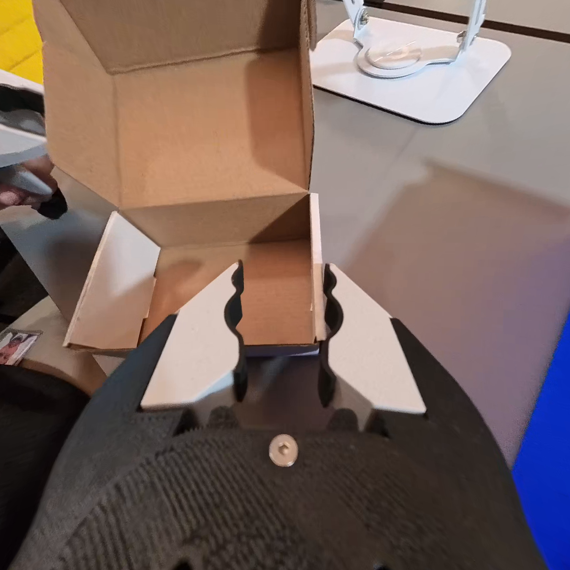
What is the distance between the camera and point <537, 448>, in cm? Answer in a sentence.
Looking through the camera, point <537, 448> is about 13.7cm away.
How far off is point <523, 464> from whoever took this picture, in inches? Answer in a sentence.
The distance between the lens and point <523, 464> is 5.3in.
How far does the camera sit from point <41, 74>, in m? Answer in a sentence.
Relative to the camera, point <41, 74> sits at a depth of 0.336m.
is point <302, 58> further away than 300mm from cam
nope
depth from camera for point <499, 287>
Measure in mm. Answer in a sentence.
In camera coordinates, point <499, 287> has a depth of 177mm.
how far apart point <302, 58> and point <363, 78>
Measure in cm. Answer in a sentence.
As the crow flies, point <302, 58> to point <363, 78> is 20.0cm.
